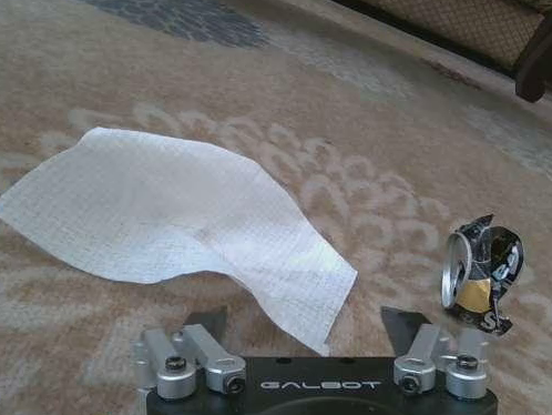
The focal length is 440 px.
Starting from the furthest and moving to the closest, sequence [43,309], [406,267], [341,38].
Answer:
[341,38], [406,267], [43,309]

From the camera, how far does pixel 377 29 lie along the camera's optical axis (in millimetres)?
1458

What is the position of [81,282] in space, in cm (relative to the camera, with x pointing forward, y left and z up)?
(20.7, 9.3, -3.6)

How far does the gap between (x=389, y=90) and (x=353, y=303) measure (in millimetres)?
601

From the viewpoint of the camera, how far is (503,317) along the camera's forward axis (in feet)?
0.873

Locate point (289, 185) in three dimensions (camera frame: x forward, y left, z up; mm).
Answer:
(358, -12, 18)

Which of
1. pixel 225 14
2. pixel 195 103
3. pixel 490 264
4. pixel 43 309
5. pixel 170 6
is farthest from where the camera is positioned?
pixel 225 14

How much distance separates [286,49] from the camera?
0.753 metres

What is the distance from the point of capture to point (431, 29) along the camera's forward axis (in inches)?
67.89

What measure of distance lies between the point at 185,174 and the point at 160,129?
123 mm

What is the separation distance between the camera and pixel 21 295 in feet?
0.621

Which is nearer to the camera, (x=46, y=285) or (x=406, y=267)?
(x=46, y=285)

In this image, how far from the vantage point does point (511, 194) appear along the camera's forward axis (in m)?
0.544

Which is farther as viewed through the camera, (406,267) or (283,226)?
(406,267)

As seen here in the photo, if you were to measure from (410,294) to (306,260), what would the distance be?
7.8 centimetres

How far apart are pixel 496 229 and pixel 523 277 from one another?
0.118 m

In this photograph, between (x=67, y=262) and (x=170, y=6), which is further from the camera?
(x=170, y=6)

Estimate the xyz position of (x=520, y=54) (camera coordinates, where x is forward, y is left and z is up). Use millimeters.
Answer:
(1739, -988, 617)

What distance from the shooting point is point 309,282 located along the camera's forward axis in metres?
0.262

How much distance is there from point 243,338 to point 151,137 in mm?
119

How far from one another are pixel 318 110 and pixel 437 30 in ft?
4.737

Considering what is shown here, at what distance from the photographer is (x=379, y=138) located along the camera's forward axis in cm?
54.1

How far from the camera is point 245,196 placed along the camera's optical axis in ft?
0.911
